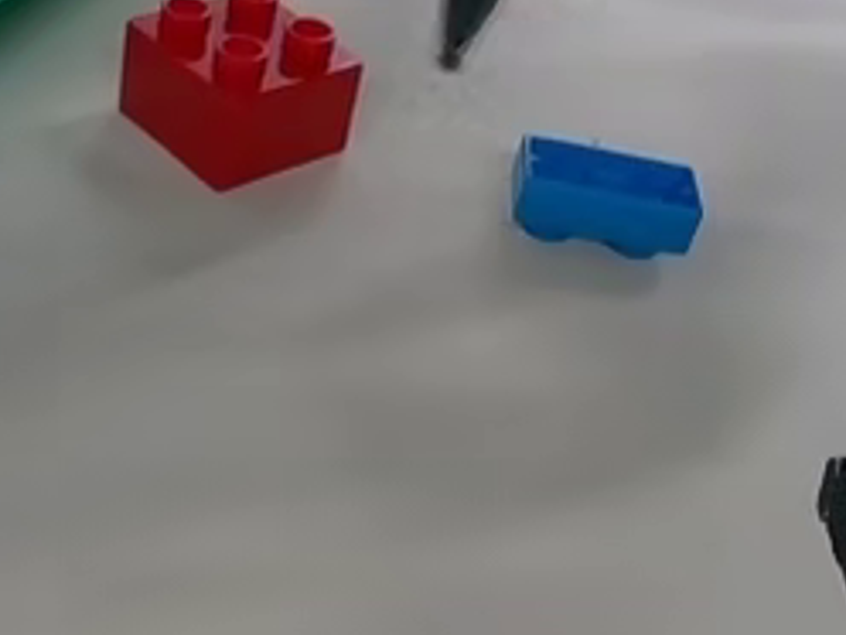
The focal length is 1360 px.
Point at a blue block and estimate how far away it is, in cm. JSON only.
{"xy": [639, 206], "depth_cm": 22.6}
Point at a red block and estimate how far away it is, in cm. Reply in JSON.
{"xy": [247, 87], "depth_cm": 22.4}
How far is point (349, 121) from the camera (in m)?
0.24
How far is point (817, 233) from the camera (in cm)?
24.4
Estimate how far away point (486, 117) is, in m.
0.26
